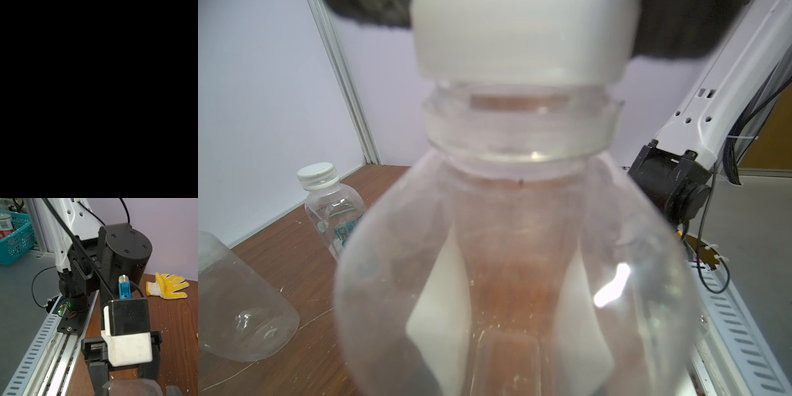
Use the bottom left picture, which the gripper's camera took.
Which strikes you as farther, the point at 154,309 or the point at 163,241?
the point at 163,241

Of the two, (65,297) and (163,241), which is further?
(163,241)

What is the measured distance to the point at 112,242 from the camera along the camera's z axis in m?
0.183

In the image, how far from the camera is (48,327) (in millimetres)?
484

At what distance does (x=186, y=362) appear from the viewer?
1.197 ft

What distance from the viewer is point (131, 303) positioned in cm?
12.0

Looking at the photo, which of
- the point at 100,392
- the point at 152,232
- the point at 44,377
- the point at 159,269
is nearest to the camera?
the point at 100,392

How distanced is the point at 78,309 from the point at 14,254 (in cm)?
42.0

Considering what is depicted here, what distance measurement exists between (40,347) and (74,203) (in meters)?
0.339

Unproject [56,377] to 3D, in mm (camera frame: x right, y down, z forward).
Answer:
(-99, 183, 378)

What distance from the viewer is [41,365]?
40.1 cm

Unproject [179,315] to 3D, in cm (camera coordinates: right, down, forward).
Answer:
(29.1, 6.0, 48.8)

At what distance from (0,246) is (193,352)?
769 millimetres

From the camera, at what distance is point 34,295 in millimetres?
586

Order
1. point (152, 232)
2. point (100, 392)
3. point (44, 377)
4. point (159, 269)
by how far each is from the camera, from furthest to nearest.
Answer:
point (159, 269) > point (152, 232) > point (44, 377) > point (100, 392)

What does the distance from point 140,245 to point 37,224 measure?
2.140ft

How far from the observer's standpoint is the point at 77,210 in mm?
278

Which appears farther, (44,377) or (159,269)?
(159,269)

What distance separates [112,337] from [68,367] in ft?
1.058

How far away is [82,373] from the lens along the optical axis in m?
0.373

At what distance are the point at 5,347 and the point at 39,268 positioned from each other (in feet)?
1.165

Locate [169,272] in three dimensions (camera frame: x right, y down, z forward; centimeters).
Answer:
(34.2, -11.1, 67.5)

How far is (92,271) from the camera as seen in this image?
0.253m
